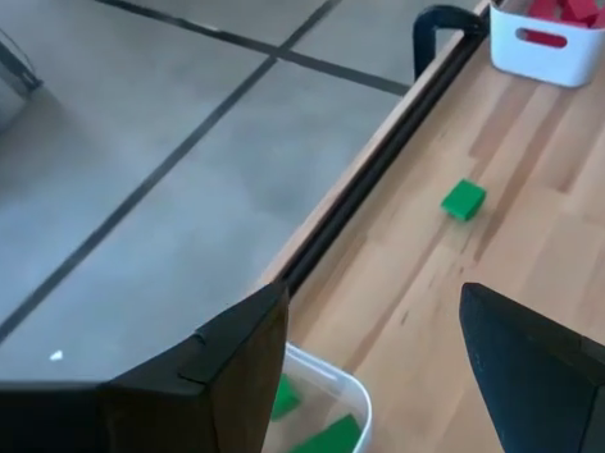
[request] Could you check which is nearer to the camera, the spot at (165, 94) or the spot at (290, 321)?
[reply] The spot at (290, 321).
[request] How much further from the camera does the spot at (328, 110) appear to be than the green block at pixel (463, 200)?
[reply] ~143.9 cm.
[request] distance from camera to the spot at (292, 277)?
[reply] ~42.9 cm.
